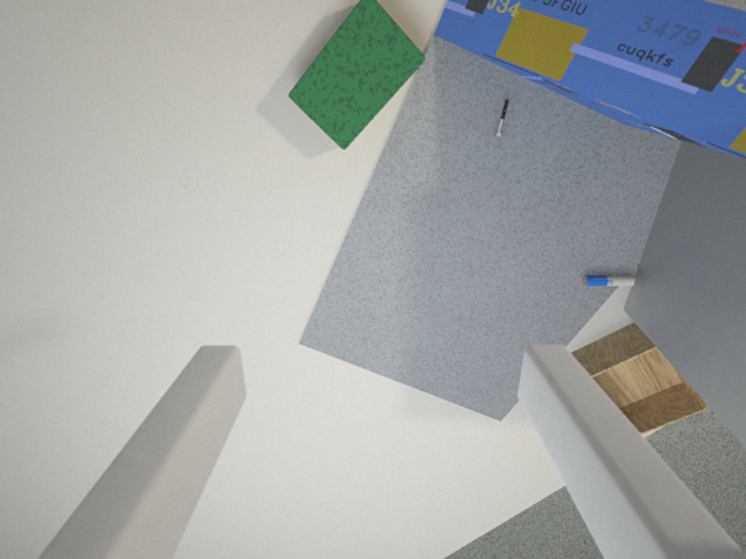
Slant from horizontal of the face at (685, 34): 38 degrees
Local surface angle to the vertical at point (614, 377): 90 degrees
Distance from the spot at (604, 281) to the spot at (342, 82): 30 cm
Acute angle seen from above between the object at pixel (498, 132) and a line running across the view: 82 degrees
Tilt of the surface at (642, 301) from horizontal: 90 degrees
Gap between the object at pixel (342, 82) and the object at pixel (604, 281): 25 cm
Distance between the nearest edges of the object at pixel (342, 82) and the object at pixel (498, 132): 7 cm
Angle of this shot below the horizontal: 61 degrees
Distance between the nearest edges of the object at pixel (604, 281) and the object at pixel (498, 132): 16 cm
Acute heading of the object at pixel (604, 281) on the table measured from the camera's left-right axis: 2 degrees
